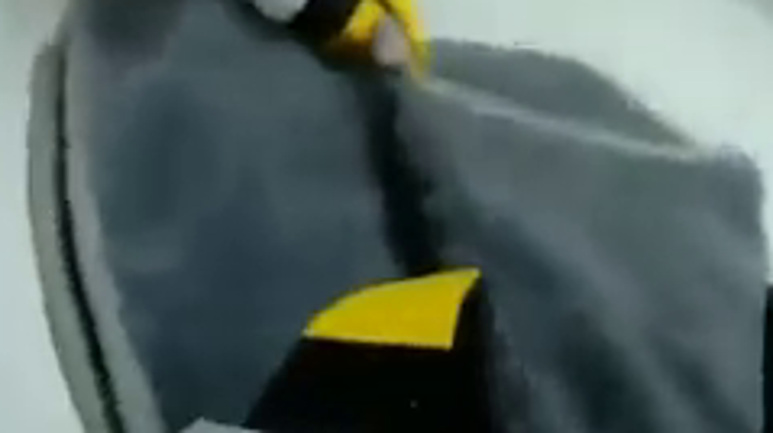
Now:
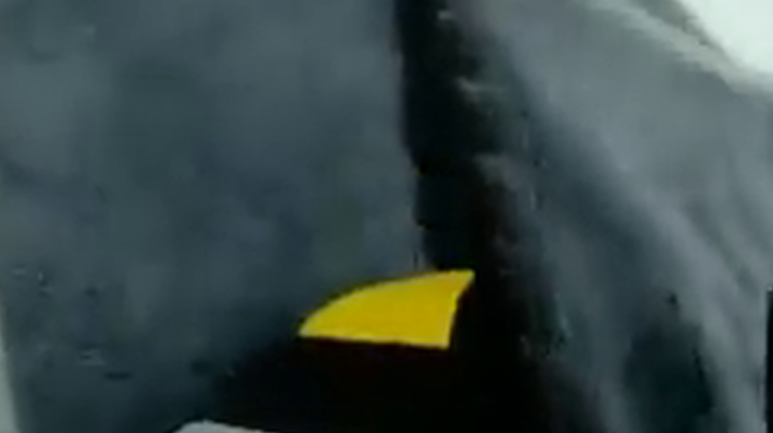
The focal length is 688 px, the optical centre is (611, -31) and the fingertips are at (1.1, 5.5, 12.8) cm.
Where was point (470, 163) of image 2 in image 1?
[441, 256]
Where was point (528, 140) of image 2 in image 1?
[486, 232]
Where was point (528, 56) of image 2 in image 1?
[471, 173]
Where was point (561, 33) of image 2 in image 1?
[496, 152]
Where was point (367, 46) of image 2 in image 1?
[357, 189]
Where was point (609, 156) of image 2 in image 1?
[562, 239]
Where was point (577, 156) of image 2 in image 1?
[531, 241]
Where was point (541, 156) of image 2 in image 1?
[499, 244]
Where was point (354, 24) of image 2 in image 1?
[347, 176]
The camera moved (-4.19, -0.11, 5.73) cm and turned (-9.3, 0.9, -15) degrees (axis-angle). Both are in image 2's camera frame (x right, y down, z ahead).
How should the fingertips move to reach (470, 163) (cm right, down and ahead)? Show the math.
In image 1: (441, 256)
Lens distortion: too large to triangulate
Depth ≈ 13.3 cm
Right of the camera ≈ -2.9 cm
Down from the camera ≈ 3.9 cm
From the fingertips = (right, down, depth) - fingertips = (-2.9, 3.9, 13.3) - (1.1, 5.5, 12.8) = (-4.0, -1.6, 0.5) cm
Between the fingers? maybe
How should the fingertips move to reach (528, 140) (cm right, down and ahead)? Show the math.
In image 1: (486, 232)
Lens distortion: too large to triangulate
Depth ≈ 13.9 cm
Right of the camera = (x - centre x) * depth / focal length = (528 - 611) * 13.9 / 688 = -1.7 cm
Down from the camera = (y - centre y) * depth / focal length = (140 - (-31)) * 13.9 / 688 = 3.5 cm
From the fingertips = (right, down, depth) - fingertips = (-1.7, 3.5, 13.9) - (1.1, 5.5, 12.8) = (-2.8, -2.0, 1.1) cm
Between the fingers? no
